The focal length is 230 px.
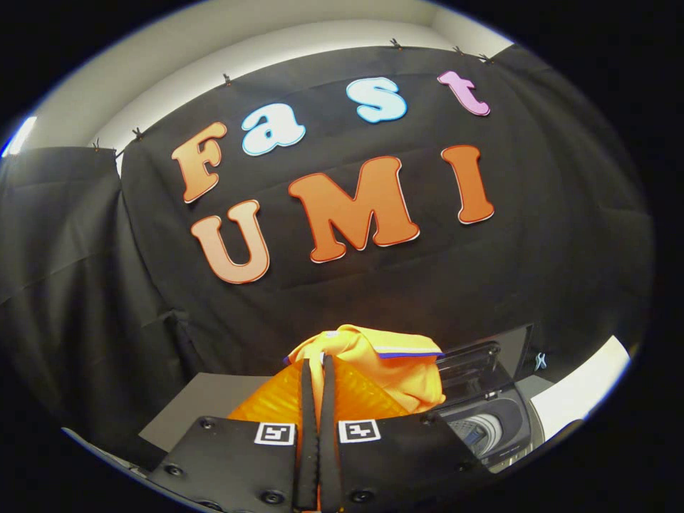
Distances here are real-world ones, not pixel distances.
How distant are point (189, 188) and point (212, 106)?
17.03 inches

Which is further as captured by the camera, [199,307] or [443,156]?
[199,307]

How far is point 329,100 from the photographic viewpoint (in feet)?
2.09

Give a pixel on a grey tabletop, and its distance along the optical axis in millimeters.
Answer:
(198, 405), 348 millimeters

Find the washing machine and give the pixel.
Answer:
(496, 420)

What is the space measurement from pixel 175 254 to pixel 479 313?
1311 millimetres

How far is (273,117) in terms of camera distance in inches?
25.69

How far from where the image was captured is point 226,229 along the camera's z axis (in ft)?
2.45

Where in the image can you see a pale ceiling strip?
(254,50)

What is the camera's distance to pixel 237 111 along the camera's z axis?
0.64 meters

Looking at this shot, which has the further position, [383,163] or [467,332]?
[467,332]

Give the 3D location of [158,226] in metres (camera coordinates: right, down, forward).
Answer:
(-0.777, -0.153, 0.741)

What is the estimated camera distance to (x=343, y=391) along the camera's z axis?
98 millimetres

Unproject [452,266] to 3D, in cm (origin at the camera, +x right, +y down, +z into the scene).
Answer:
(40.8, 3.8, 77.2)

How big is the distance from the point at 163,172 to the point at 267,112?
20.63 inches

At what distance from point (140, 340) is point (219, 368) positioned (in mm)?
423

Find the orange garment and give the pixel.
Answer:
(386, 373)

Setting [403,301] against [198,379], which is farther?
[403,301]

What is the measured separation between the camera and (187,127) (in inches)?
25.34

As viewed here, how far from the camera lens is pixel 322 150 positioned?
26.84 inches

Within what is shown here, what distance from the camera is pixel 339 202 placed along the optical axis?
0.72 m
